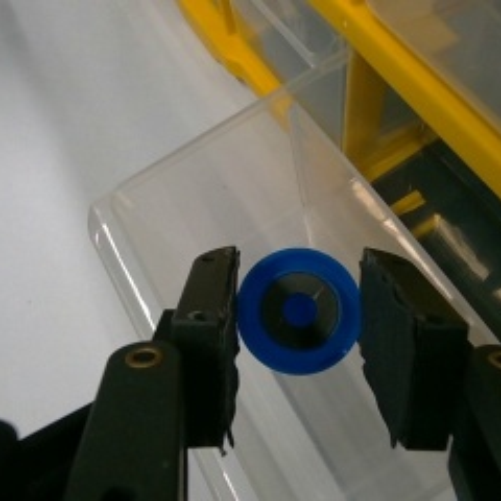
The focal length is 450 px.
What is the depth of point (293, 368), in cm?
8.5
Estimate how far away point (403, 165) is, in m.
0.225
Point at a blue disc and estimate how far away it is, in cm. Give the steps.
Pixel: (299, 293)
Edge pixels: (299, 249), (299, 374)
Size in the image = 374 - 249 = 125 px
Actual size ~ 2.4 cm
Distance = focal length * actual size / size in the image = 450 * 2.4 / 125 = 8.6 cm
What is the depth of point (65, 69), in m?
0.315
